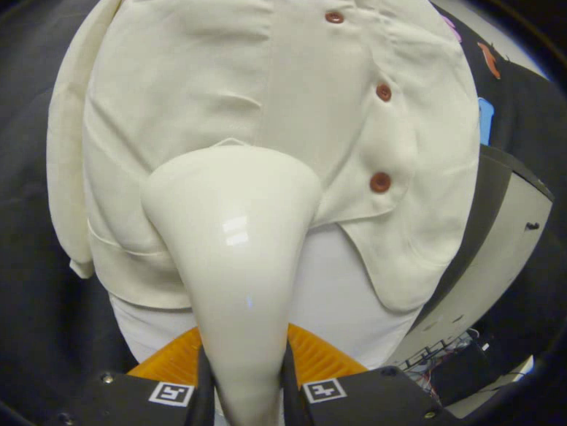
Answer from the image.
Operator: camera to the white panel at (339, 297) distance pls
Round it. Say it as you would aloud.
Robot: Eighteen centimetres
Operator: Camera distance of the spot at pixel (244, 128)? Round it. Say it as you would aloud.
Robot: Twelve centimetres
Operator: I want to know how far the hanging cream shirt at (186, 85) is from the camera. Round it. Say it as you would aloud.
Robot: Ten centimetres
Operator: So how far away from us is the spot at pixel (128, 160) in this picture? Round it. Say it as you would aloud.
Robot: Eleven centimetres
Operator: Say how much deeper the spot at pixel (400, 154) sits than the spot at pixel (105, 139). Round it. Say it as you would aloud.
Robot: Four centimetres
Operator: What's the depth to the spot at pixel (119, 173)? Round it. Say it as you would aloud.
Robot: Eleven centimetres
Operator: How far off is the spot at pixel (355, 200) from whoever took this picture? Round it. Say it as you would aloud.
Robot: Sixteen centimetres
